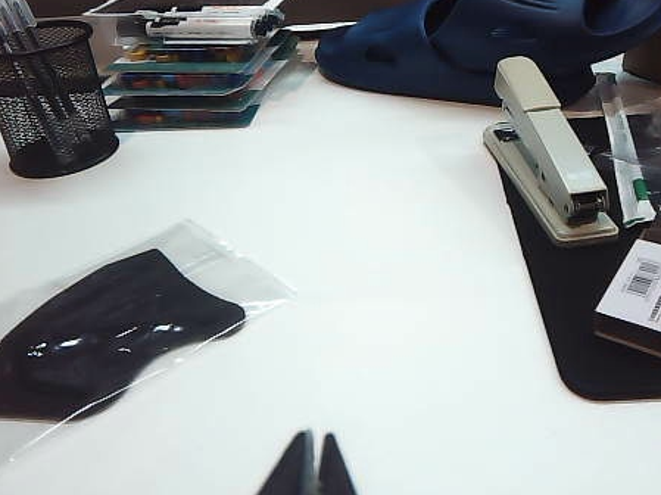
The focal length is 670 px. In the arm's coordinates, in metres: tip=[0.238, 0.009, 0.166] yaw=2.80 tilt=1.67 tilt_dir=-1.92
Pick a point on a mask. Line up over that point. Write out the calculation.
Mask: at (96, 332)
Spot straight below the gripper: below the picture
Gap right in the picture ~ -0.152 m
Gap up in the picture ~ 0.208 m
Picture right, in the arm's axes = (cos(yaw), sin(yaw)) = (cos(2.80), sin(2.80)) = (-0.942, 0.335)
Picture up, in the arm's axes = (-sin(yaw), cos(yaw)) = (-0.335, -0.942)
Move = gap right * picture right + gap up * picture up = -0.152 * (-0.942, 0.335) + 0.208 * (-0.335, -0.942) = (0.074, -0.247) m
Goal = tip + move = (0.238, 0.009) + (0.074, -0.247) = (0.312, -0.238) m
Distance to move = sqrt(0.074**2 + (-0.247)**2) = 0.258 m
Lined up already (within 0.02 m)? 0.258 >= 0.02, so no
